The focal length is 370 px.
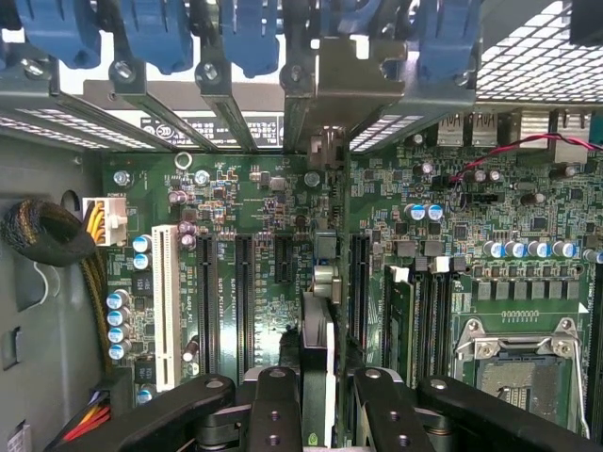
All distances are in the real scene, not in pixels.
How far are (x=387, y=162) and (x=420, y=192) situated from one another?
24 mm

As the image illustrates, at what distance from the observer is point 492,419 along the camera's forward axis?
81 millimetres

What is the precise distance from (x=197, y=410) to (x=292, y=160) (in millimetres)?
139

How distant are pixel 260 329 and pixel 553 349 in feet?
0.55

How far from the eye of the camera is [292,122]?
0.12 m

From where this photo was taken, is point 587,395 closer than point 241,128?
No

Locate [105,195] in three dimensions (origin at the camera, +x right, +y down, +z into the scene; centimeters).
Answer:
(-10.2, -1.8, 19.4)

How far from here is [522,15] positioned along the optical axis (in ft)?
0.29

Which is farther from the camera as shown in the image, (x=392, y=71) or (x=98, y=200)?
(x=98, y=200)

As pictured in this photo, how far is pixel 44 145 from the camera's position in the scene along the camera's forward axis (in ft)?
0.51

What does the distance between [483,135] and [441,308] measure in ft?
0.31

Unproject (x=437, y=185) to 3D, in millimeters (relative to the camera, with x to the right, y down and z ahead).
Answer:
(73, -24, 199)

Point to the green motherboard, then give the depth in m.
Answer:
[264, 202], 0.199 m

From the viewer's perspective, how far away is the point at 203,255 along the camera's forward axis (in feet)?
0.64

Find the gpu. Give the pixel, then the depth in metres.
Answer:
[317, 354], 0.123 metres

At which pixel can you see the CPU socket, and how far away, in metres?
[514, 367], 0.212 metres

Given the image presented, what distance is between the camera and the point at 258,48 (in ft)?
0.26

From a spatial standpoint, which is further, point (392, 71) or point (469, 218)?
point (469, 218)

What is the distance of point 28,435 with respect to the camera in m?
0.15

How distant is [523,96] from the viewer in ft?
0.52
